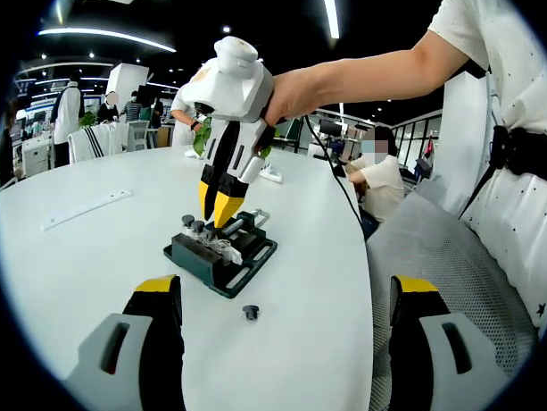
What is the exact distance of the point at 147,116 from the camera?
2694 mm

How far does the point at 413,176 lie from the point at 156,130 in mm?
4294

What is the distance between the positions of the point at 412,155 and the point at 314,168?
4.096 metres

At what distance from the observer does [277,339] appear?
16.7 cm

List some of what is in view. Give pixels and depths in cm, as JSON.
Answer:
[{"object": "loose stopper", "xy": [251, 312], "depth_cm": 18.6}]

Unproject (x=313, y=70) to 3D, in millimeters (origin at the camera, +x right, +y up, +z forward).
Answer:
(44, 152, 168)

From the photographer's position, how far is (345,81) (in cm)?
17.2

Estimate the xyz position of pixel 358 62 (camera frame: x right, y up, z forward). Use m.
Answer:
(0.100, 0.171, 0.159)

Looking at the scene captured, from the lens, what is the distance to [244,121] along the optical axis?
0.581 ft

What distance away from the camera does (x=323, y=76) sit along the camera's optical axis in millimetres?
169

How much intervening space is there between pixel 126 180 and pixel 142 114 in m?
3.347

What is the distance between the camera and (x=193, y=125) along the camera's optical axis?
1.297 metres

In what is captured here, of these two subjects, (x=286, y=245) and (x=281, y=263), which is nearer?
(x=281, y=263)

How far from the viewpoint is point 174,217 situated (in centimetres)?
35.5

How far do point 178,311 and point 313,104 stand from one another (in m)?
0.231

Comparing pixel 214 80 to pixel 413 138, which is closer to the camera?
pixel 214 80

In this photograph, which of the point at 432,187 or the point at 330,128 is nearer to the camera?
the point at 432,187

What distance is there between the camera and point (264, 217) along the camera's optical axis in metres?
0.432
